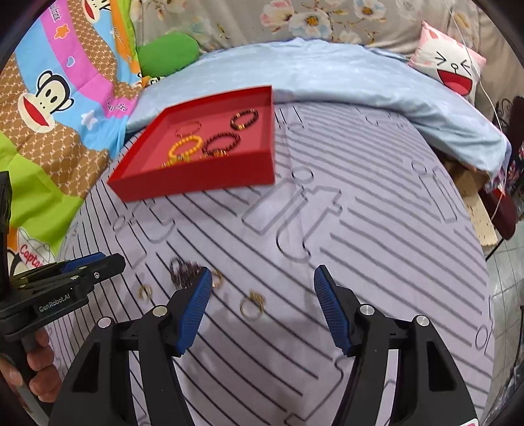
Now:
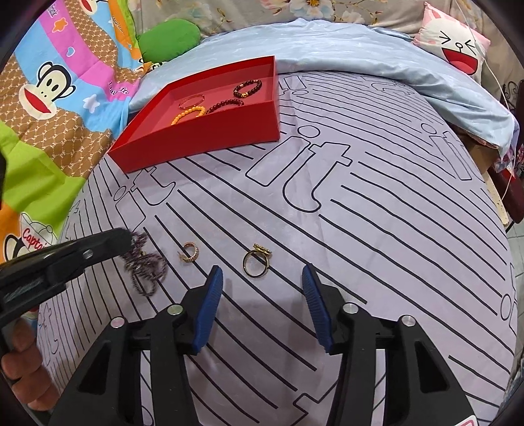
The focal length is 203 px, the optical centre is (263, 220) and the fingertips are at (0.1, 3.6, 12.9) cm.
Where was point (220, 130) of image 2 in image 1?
[217, 173]
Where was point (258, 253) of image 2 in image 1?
[253, 298]
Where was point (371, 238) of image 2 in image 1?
[355, 286]
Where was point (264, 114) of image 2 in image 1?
[259, 161]
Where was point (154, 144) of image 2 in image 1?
[153, 180]
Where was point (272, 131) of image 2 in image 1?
[268, 176]
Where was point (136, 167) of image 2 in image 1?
[134, 198]
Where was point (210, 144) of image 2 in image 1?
[207, 184]
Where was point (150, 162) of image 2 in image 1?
[149, 195]
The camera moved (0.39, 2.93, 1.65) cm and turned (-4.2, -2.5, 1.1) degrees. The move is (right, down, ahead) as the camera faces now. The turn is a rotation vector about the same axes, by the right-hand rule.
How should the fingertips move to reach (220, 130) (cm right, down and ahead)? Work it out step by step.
Same point in image 1: (217, 173)
Lens distortion: too large to triangulate
Estimated depth ~ 20.2 cm
Right of the camera ~ -4.6 cm
Down from the camera ~ -9.8 cm
Offset = (right, down, depth) - fingertips = (-4.6, -9.8, 20.2) - (0.1, 3.6, 12.9) = (-4.7, -13.4, 7.3) cm
Would the fingertips close on that exact spot? no
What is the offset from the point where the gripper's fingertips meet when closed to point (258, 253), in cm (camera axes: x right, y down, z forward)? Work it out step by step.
Same point in image 1: (253, 298)
Lens distortion: too large to triangulate
Estimated depth ~ 15.3 cm
Right of the camera = (x - centre x) * depth / focal length = (258 - 263) * 15.3 / 203 = -0.4 cm
Down from the camera = (y - centre y) * depth / focal length = (253 - 220) * 15.3 / 203 = 2.5 cm
Offset = (right, down, depth) - fingertips = (-0.4, 2.5, 15.3) - (0.1, 3.6, 12.9) = (-0.5, -1.1, 2.4) cm
Would the fingertips close on that exact spot? no
